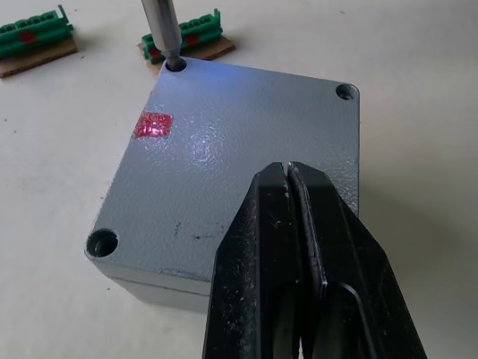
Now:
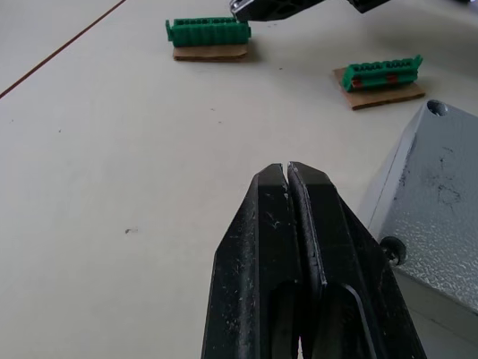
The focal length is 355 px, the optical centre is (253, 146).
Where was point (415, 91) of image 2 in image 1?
[223, 46]
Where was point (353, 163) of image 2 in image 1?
hidden
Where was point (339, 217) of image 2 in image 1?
on the gripper
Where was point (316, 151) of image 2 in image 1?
[122, 134]
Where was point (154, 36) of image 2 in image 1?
out of view
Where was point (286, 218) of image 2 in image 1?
on the gripper
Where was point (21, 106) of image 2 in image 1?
out of view
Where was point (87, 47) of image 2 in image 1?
out of view
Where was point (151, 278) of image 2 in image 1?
out of view
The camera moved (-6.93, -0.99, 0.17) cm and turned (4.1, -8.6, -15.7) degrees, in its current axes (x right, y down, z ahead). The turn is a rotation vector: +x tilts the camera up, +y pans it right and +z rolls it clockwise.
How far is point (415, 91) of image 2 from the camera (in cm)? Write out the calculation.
In image 1: (223, 46)
Lens distortion: small
Without the rotation = (223, 46) rotated by (-4.1, 8.6, 15.7) degrees = (300, 75)
Parallax in x = 300 − 415 = -115 px
Pixels from centre = 300 − 253 = 47 px
Depth = (focal length × move right − pixels from centre × move ahead) / parallax = (355 × (-6.93) − 47 × 0.17) / (-115) = (-2460.15 − 7.99) / (-115) = -2468.14 / (-115) = 21.5 cm
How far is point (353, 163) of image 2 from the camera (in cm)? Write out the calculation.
In image 1: hidden, so can't triangulate
Depth by eye ≈ 18.1 cm
